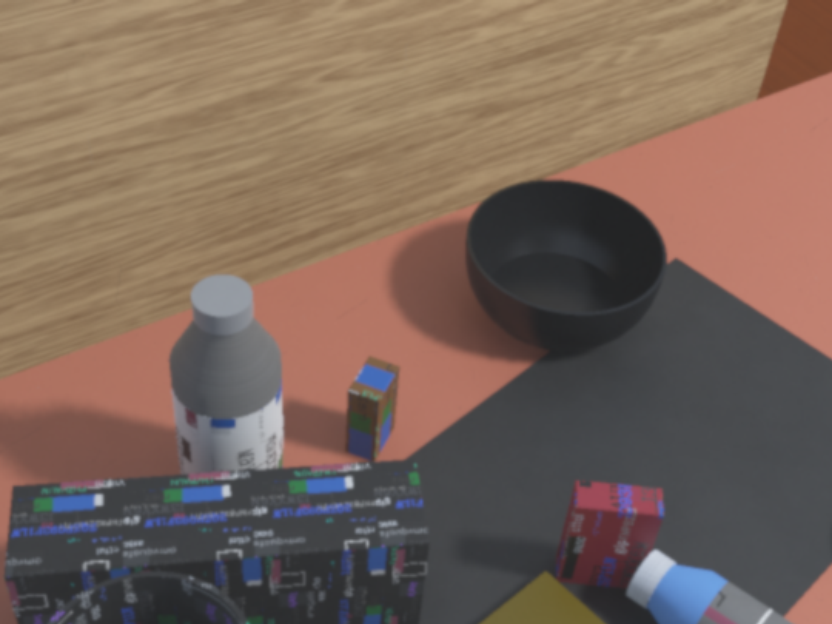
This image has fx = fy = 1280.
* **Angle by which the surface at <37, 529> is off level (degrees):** 0°
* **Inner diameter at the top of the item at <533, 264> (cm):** 13 centimeters
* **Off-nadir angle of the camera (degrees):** 46°
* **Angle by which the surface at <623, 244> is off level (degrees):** 71°
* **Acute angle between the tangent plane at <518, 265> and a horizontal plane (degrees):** 2°
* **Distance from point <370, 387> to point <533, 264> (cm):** 21 centimeters
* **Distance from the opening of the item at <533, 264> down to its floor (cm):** 5 centimeters
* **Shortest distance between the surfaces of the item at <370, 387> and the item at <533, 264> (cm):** 9 centimeters
